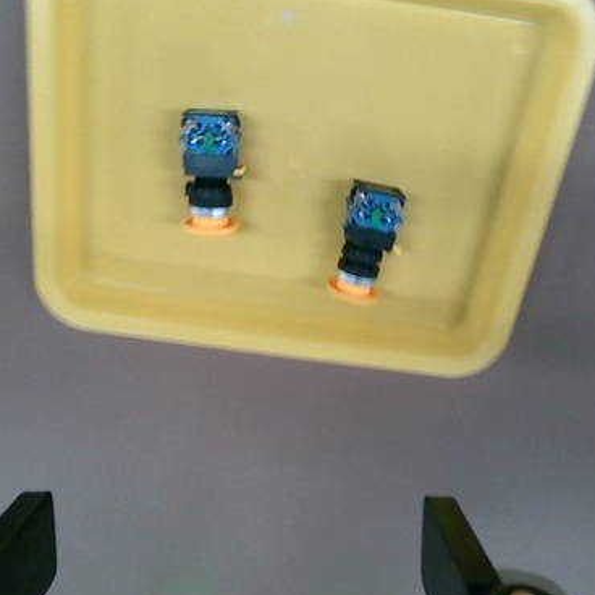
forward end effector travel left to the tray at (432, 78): 10.3in.
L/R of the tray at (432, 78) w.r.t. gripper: Right.
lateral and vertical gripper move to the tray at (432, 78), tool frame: Right: 4.2in / up: 6.4in.
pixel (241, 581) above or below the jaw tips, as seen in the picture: Below.
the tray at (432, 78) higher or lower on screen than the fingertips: Higher.
